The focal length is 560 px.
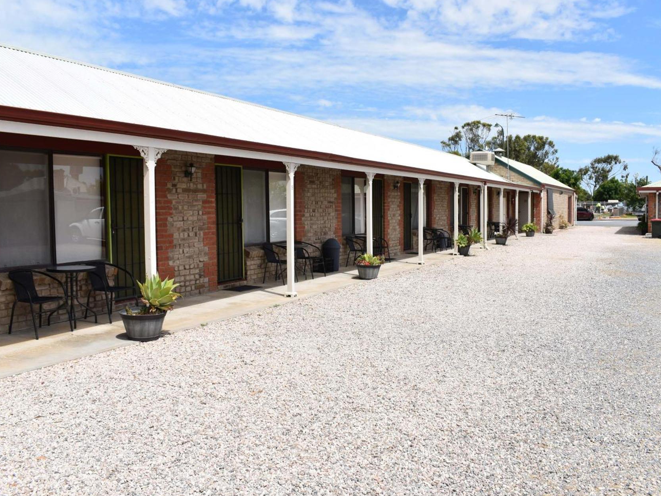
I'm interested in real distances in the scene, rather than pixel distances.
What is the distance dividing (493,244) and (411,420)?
18.9 metres

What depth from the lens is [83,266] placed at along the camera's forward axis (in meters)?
7.21

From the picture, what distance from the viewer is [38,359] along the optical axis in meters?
5.58

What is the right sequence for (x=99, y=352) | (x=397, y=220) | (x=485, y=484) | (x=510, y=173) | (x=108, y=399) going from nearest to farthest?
(x=485, y=484) < (x=108, y=399) < (x=99, y=352) < (x=397, y=220) < (x=510, y=173)

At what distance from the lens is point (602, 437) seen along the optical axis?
383cm

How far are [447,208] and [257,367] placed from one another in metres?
16.3

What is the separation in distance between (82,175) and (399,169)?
7439 millimetres

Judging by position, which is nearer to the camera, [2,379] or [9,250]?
[2,379]

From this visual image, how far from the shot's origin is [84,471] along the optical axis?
3.34 metres

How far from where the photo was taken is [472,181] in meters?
18.3

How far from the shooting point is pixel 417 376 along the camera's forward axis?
16.9ft

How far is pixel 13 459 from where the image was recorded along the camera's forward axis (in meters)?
3.48

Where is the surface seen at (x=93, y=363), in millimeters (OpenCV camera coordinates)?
(-2360, 1148, 5555)

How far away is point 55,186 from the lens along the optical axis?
7.34 meters

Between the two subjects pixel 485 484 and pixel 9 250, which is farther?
pixel 9 250

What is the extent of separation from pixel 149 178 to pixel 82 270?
137cm

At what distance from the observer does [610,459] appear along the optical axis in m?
3.51

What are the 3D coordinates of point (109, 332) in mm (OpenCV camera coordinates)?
(-2701, 1031, 6815)

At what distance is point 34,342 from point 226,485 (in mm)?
4066

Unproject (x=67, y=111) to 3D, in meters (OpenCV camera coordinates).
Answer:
(-2.84, -1.48, 6.02)

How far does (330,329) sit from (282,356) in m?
1.39

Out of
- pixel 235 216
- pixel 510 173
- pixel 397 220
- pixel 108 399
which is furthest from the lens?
pixel 510 173
